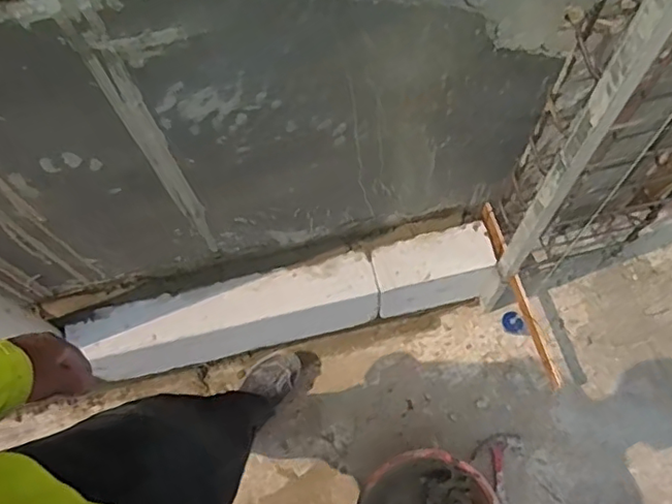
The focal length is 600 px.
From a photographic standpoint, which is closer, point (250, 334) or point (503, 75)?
point (503, 75)

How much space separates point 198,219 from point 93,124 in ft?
0.99

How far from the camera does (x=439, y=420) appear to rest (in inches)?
51.54

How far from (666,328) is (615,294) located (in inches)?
5.41

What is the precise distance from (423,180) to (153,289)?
59.9 centimetres

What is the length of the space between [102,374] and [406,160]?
0.75 m

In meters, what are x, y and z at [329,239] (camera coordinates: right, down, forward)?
(-0.012, -0.026, 1.233)

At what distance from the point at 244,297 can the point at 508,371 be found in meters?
0.62

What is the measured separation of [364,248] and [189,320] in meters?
0.38

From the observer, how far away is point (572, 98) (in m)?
0.93

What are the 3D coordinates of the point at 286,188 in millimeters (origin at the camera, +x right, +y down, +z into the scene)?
(-82, -106, 1005)

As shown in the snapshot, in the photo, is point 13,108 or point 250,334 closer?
point 13,108

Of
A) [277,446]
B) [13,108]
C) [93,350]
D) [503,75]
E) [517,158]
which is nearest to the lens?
[13,108]

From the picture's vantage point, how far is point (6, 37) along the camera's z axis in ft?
2.05

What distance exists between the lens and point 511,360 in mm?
1360

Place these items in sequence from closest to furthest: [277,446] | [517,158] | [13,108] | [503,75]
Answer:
1. [13,108]
2. [503,75]
3. [517,158]
4. [277,446]

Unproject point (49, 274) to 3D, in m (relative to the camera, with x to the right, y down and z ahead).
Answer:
(-0.524, 0.041, 1.117)

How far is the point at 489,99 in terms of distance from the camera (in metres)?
0.90

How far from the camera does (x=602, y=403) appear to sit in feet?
4.31

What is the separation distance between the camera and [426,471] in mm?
1160

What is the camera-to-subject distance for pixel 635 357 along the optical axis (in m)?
1.34

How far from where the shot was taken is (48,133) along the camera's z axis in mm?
766

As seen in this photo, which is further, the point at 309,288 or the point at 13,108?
the point at 309,288
